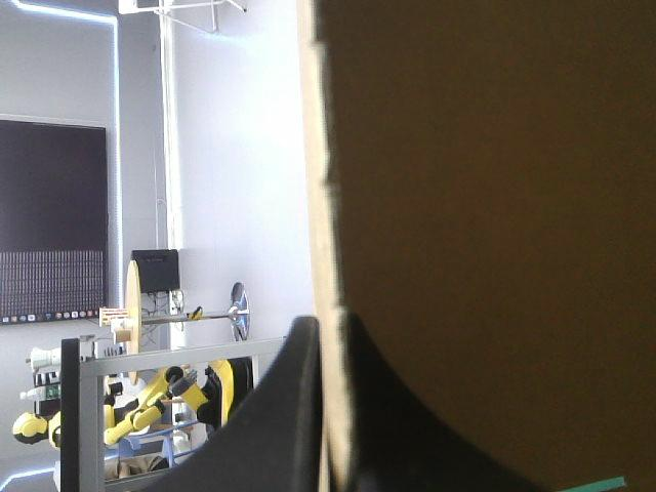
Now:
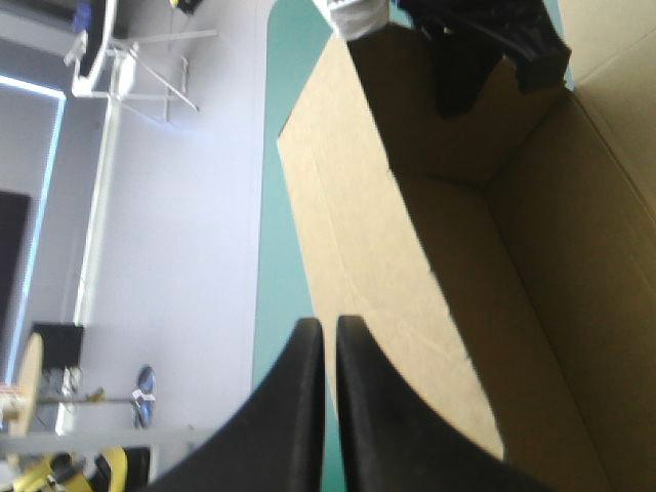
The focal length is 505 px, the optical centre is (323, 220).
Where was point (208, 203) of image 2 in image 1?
[271, 113]
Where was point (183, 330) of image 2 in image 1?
[265, 244]
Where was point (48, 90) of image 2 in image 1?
[100, 17]
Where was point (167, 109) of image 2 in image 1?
[215, 15]
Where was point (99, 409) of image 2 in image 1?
[203, 325]
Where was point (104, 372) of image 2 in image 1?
[201, 291]
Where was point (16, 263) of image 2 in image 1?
[106, 197]
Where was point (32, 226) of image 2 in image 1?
[112, 159]
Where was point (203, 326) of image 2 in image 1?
[283, 238]
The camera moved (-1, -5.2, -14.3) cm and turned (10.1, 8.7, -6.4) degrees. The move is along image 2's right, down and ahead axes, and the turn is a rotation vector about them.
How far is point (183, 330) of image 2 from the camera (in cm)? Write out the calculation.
In image 1: (265, 244)
Lens distortion: small
Without the rotation = (265, 244) rotated by (-10.1, -8.7, 6.4) degrees = (175, 326)
Parallax in x = 175 - 183 = -8 px, too small to triangulate
Depth by eye: about 290.5 cm
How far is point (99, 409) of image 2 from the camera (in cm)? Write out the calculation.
In image 1: (203, 325)
Lens distortion: small
Without the rotation = (203, 325) rotated by (-10.1, -8.7, 6.4) degrees = (91, 410)
Parallax in x = 91 - 99 = -8 px, too small to triangulate
Depth by eye: about 374.6 cm
